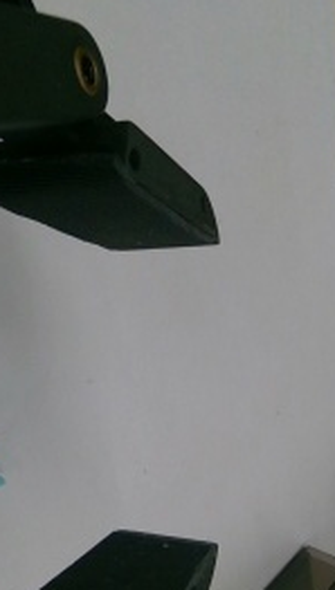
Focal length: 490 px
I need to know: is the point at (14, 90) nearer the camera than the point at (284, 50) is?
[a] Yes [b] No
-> [a]
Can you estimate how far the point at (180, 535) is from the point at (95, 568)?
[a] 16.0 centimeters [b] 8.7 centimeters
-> [a]
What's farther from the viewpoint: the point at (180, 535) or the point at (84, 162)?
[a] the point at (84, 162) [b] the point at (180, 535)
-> [b]
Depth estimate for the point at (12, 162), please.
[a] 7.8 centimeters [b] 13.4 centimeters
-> [a]
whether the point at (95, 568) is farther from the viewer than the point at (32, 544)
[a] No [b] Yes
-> [a]
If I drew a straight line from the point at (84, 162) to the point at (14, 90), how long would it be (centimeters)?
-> 1.5 centimeters
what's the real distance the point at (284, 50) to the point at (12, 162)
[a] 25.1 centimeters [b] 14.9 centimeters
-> [a]
